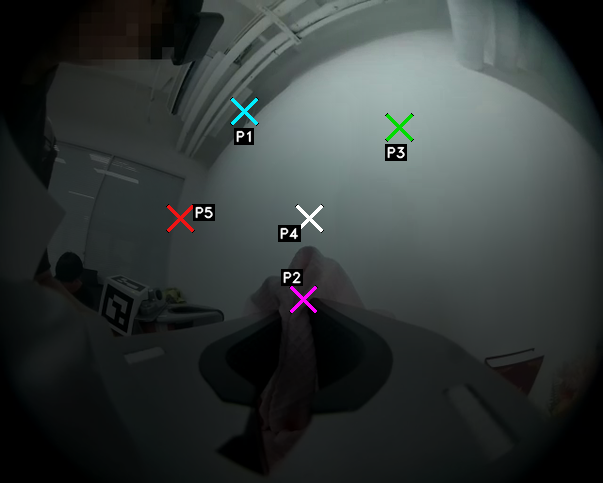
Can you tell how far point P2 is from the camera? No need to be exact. 104 millimetres
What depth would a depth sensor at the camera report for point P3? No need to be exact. 322 millimetres
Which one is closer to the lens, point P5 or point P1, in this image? point P1
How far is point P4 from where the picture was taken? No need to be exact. 491 millimetres
